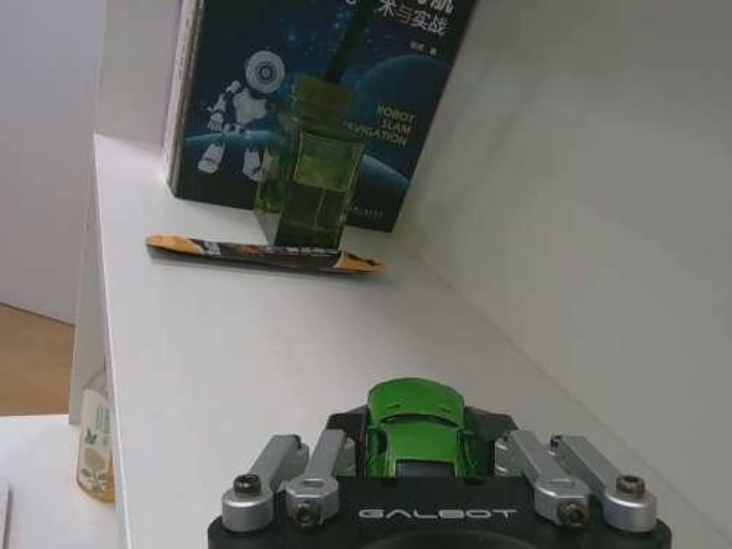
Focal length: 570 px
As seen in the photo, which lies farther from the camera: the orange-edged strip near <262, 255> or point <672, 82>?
orange-edged strip near <262, 255>
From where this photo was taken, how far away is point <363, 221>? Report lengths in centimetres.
51.1
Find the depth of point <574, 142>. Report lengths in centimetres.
34.0
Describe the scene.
A robot gripper holds a shiny green toy car over a white shelf. Further back on the shelf, a long dark packet with orange ends lies in front of a green glass bottle and a dark blue book with a robot on its cover. At the lower left, a bottle with a pale label stands on a lower white surface.
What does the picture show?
A gripper holding a green toy car at a white shelf with a book, a green bottle and a slim packet on it.
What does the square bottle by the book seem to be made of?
Green tinted glass
